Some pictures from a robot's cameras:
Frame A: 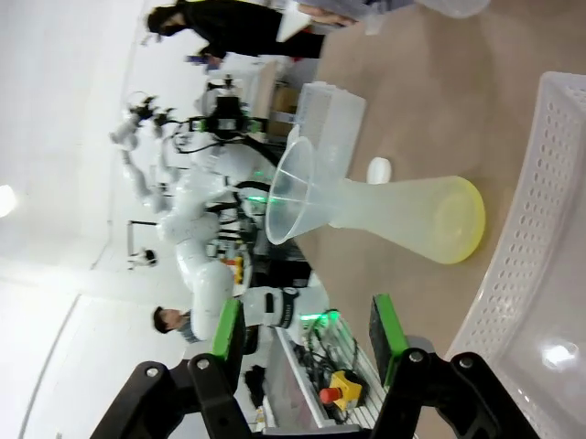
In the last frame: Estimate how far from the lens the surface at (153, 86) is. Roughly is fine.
3.6 m

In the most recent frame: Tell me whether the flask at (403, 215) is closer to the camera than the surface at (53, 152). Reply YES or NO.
YES

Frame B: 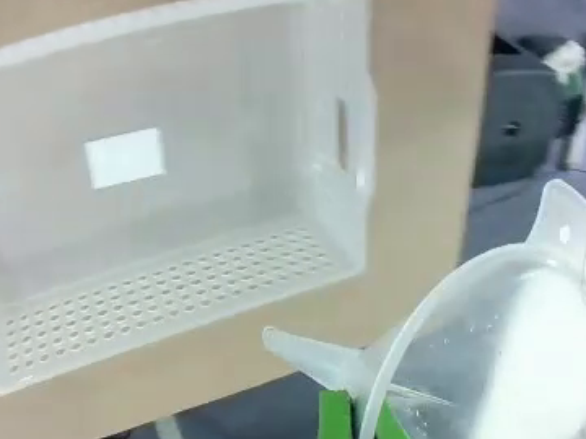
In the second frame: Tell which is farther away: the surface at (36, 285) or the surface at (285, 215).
the surface at (285, 215)

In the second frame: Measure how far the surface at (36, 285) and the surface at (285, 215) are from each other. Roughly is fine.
0.2 m

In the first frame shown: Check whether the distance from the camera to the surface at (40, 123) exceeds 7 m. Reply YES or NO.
NO

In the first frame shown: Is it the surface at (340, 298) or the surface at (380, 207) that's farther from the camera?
the surface at (340, 298)

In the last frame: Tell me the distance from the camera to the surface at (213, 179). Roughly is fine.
0.4 m

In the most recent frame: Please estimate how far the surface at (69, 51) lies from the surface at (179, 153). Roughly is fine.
0.1 m

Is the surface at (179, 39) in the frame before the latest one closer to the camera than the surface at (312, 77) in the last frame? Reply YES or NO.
NO

